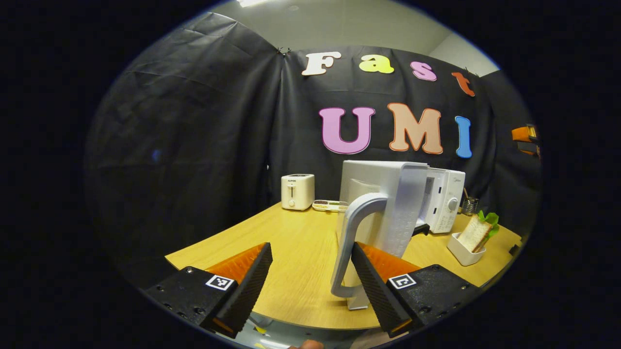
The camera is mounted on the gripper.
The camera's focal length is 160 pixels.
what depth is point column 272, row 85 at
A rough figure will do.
831 millimetres
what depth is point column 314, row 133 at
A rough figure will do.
846 millimetres
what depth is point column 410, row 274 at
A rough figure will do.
61 millimetres
